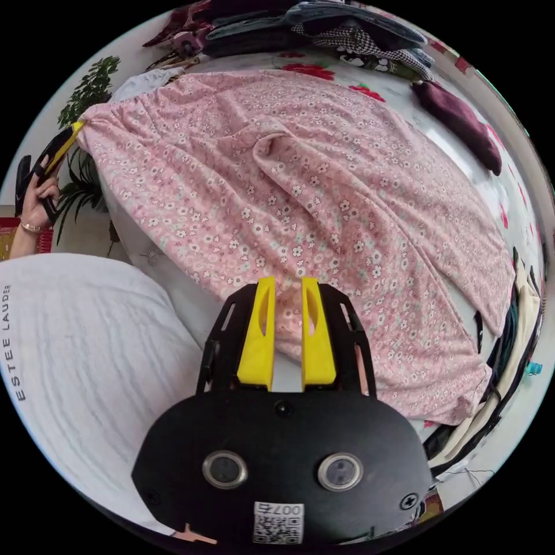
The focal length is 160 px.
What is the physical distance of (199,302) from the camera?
0.751 ft

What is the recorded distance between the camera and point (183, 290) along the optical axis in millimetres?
231
